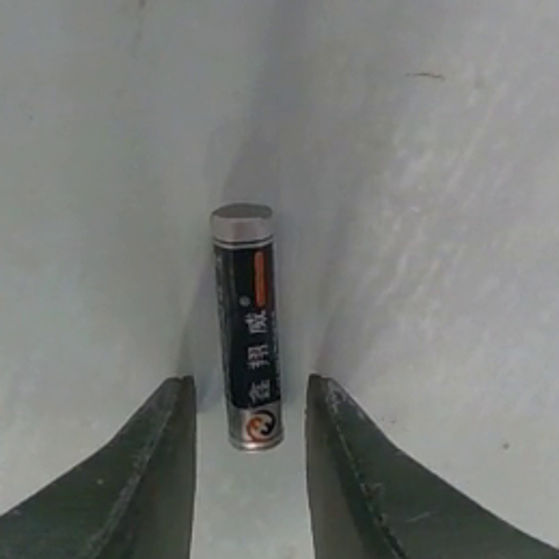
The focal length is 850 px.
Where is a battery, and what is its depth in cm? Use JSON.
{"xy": [242, 227], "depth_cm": 13.8}
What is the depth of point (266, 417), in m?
0.149
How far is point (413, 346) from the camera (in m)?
0.155
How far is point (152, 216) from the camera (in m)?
0.144
